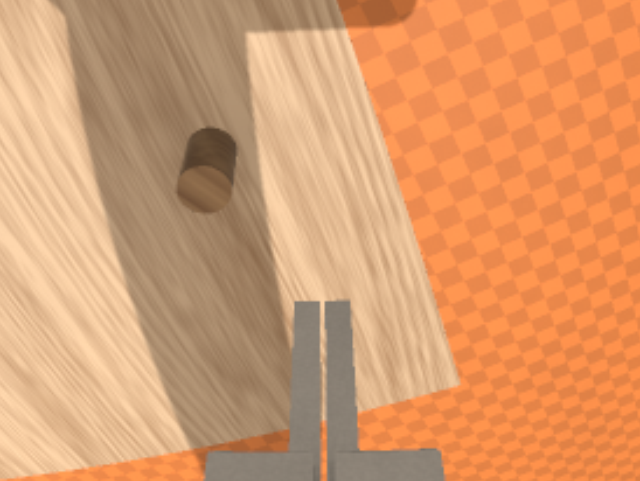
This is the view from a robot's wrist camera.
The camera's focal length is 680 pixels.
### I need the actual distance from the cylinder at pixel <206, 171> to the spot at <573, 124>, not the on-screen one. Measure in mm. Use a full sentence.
Going straight from the cylinder at pixel <206, 171> to the spot at <573, 124> covers 144 millimetres.

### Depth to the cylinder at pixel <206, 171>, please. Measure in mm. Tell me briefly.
The depth of the cylinder at pixel <206, 171> is 226 millimetres.

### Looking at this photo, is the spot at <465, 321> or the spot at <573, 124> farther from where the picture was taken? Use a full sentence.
Of the spot at <465, 321> and the spot at <573, 124>, the camera is farther from the spot at <465, 321>.

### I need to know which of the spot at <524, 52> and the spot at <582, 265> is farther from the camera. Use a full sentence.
Between the spot at <524, 52> and the spot at <582, 265>, the greater distance from the camera belongs to the spot at <582, 265>.

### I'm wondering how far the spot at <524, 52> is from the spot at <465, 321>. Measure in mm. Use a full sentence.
From the spot at <465, 321> to the spot at <524, 52> it is 134 millimetres.

